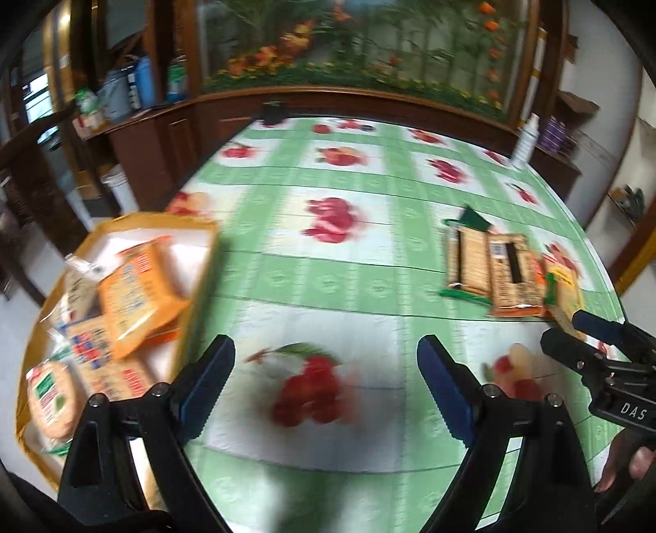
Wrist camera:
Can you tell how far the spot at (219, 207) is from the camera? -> Depth: 0.310 m.
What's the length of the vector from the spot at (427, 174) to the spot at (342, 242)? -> ~0.245 m
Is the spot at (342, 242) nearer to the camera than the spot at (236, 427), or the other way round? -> That's the spot at (236, 427).
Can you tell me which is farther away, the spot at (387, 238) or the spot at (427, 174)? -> The spot at (427, 174) lies farther out.
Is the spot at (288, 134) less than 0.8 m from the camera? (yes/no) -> yes
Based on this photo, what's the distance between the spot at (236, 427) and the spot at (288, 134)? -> Around 0.525 m.
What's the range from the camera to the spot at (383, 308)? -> The spot at (383, 308) sits about 0.221 m away.
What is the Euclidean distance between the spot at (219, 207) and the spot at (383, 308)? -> Around 0.243 m.
